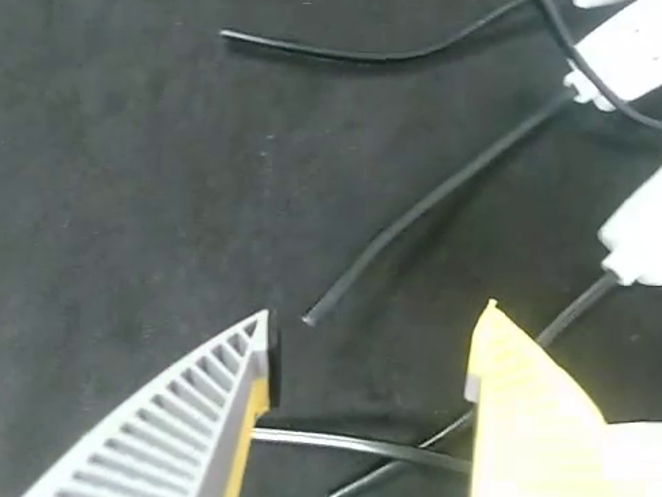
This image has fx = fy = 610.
The range from the camera to the thin black lead at column 348, row 447 is 22 centimetres.
The z-distance from the camera to the point at column 561, row 281 is 23 centimetres.
The z-distance from the camera to the point at column 35, row 281 is 21 centimetres.
The point at column 370, row 121 sits 23 centimetres from the camera.
Measured from the camera, the point at column 478, row 48 is 23 centimetres away.
The point at column 167, row 15 has a depth from the camera of 22 centimetres.
In camera coordinates, the point at column 283, row 198 has a depth of 22 centimetres.
